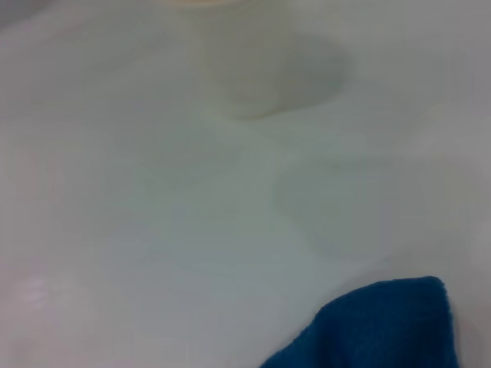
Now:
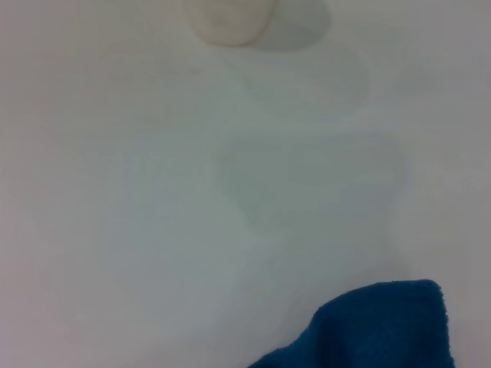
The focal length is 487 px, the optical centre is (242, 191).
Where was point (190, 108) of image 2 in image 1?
[240, 184]
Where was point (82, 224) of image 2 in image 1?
[169, 337]
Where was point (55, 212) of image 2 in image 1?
[140, 332]
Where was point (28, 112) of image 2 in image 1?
[88, 236]
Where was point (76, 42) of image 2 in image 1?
[114, 154]
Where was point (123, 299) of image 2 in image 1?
out of view
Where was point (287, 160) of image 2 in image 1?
[354, 209]
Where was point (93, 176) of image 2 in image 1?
[166, 283]
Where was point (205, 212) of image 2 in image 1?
[287, 289]
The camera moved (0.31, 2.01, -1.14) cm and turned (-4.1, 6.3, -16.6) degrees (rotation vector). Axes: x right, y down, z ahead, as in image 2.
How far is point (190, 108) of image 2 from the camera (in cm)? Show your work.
Same point in image 1: (240, 184)
Lens distortion: small
Corrected for the turn = (240, 184) rotated by (4.1, -6.3, 16.6) degrees = (194, 141)
Shift in y = 141 − 108 = 33 px
Pixels from centre = 141 − 191 = -50 px
Depth = (focal length × move down − pixels from centre × move ahead) / shift = (487 × 2.01 − (-50) × (-1.14)) / 33 = (978.87 − 57) / 33 = 921.87 / 33 = 27.9 cm
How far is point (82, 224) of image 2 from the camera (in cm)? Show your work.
Same point in image 1: (169, 337)
Lens distortion: small
Corrected for the turn = (169, 337) rotated by (4.1, -6.3, 16.6) degrees = (81, 269)
Shift in y = 269 − 224 = 45 px
Pixels from centre = 269 − 191 = 78 px
Depth = (focal length × move down − pixels from centre × move ahead) / shift = (487 × 2.01 − 78 × (-1.14)) / 45 = (978.87 − (-88.92)) / 45 = 1067.79 / 45 = 23.7 cm
